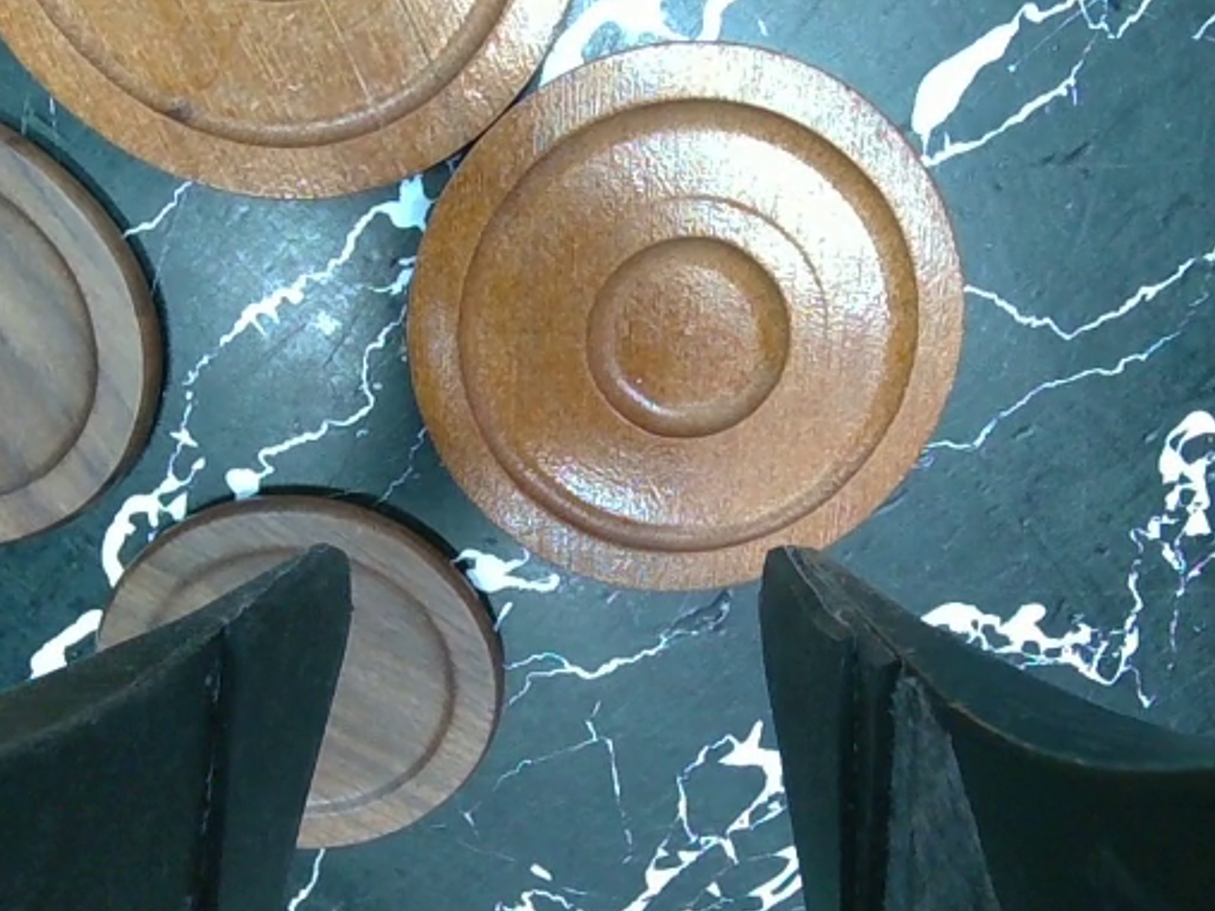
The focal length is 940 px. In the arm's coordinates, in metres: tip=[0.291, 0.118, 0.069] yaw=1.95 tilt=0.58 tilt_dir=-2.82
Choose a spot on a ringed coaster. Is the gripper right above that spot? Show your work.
Ringed coaster: pixel (685, 328)
Where the gripper would land: (550, 471)
Offset right in the image ≈ 0.028 m
Offset up in the image ≈ 0.029 m
Image right, in the arm's axes = (cos(yaw), sin(yaw)) = (cos(1.95), sin(1.95)) = (-0.370, 0.929)
Image up, in the arm's axes = (-sin(yaw), cos(yaw)) = (-0.929, -0.370)
Move = offset right × image right + offset up × image up = 0.028 × (-0.370, 0.929) + 0.029 × (-0.929, -0.370) = (-0.037, 0.015) m
Goal = tip + move = (0.291, 0.118) + (-0.037, 0.015) = (0.254, 0.133) m
Length of the move = √((-0.037)² + 0.015²) = 0.040 m
Lined up (within 0.02 m)? 0.040 ≥ 0.02, so no
